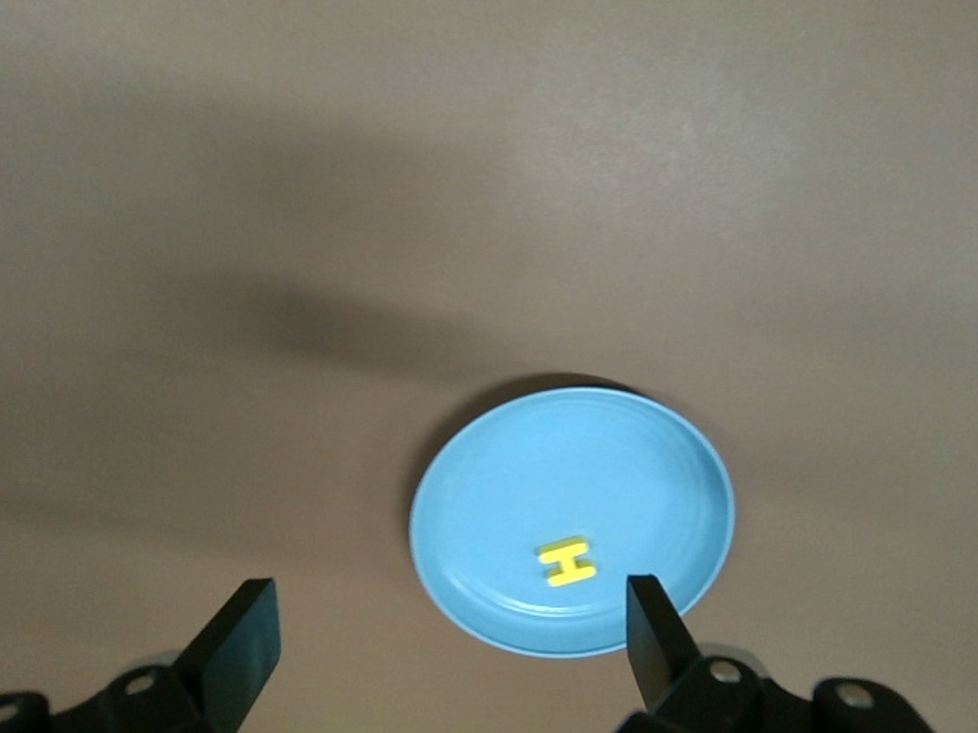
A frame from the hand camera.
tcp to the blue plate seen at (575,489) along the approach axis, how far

0.203 meters along the approach axis.

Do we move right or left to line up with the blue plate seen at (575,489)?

Right, that's it.

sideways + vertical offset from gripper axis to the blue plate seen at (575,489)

Shift 0.065 meters to the right and 0.040 meters down.

